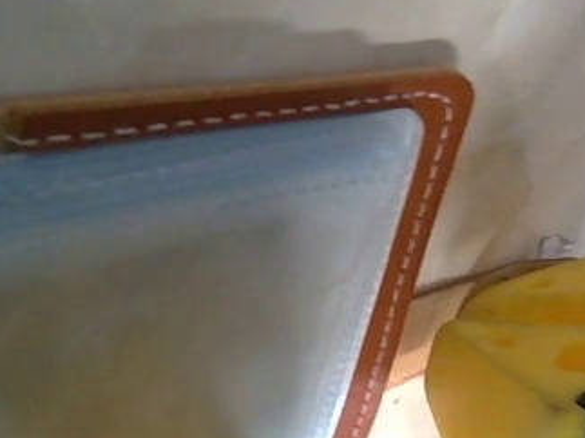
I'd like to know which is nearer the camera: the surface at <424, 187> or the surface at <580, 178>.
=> the surface at <424, 187>
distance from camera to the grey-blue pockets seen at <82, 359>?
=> 2.7 inches
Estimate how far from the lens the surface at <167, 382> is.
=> 3.1 inches
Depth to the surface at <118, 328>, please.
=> 2.8 inches
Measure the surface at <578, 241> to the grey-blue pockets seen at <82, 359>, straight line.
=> 4.6 inches
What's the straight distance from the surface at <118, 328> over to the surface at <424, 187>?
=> 1.8 inches
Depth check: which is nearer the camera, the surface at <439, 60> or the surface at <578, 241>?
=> the surface at <439, 60>
